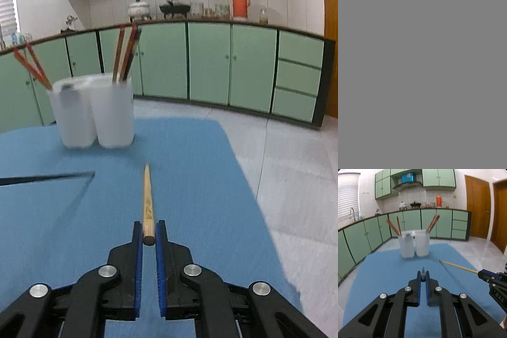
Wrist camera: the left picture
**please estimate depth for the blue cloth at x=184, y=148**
about 39.2 cm

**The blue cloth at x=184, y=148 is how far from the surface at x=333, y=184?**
about 116.9 cm

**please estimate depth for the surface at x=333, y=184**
about 105.8 cm

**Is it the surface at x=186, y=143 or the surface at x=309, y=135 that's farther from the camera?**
the surface at x=309, y=135

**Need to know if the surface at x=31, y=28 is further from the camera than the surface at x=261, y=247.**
yes

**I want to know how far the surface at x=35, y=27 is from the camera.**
about 167.0 cm

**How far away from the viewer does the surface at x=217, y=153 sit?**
about 37.8 cm

